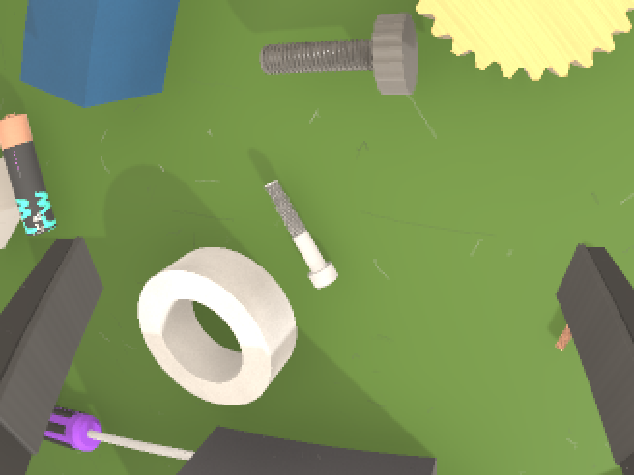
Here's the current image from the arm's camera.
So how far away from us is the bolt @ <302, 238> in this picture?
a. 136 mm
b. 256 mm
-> a.
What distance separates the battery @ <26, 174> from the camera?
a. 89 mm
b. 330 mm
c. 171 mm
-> c.
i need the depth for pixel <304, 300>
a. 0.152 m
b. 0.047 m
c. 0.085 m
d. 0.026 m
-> a.
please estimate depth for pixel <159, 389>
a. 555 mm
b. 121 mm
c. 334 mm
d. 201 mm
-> d.
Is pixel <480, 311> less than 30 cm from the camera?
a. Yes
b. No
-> a.
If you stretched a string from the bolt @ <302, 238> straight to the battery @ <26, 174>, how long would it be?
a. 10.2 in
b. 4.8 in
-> b.
